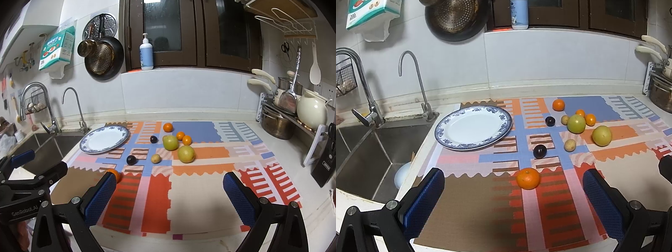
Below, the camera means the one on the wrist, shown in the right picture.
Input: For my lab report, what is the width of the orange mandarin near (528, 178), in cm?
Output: roughly 4.3cm
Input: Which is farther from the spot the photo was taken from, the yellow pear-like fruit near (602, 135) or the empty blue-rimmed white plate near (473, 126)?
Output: The empty blue-rimmed white plate is more distant.
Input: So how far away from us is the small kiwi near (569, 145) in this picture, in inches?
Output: The camera is 13.9in from the small kiwi near (569, 145).
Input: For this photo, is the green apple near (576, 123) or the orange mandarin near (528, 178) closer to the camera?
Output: the orange mandarin
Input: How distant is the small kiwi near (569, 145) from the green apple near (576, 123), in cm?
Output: It comes to 7.3cm.
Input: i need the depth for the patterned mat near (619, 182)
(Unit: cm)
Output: It's about 26.9cm away.
